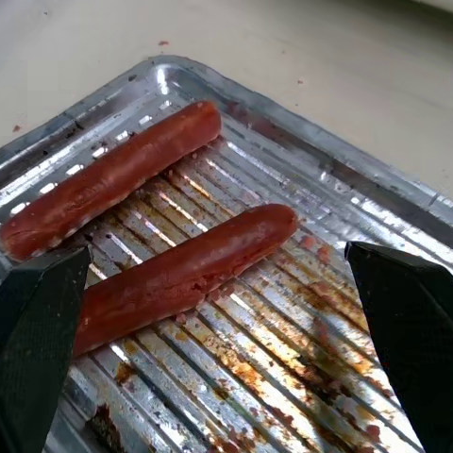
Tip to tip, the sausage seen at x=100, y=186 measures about 4 inches.
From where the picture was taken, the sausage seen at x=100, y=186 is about 5 inches away.
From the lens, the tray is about 4 inches away.
